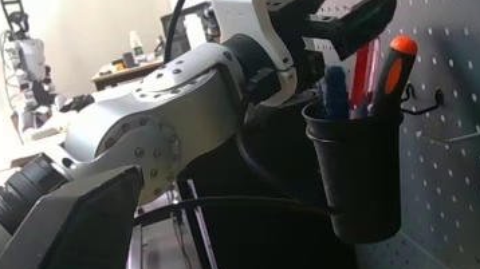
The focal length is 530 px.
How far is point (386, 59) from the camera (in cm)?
39.9
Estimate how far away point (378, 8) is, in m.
0.405
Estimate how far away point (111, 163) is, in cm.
28.3
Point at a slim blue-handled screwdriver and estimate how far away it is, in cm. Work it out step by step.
Position in the image: (334, 90)
Edges: (336, 66), (336, 119)
Size in the image = 119 − 66 = 53 px
Physical size ≈ 4.1 cm
Distance from the camera = focal length × physical size / size in the image = 530 × 4.1 / 53 = 41.0 cm
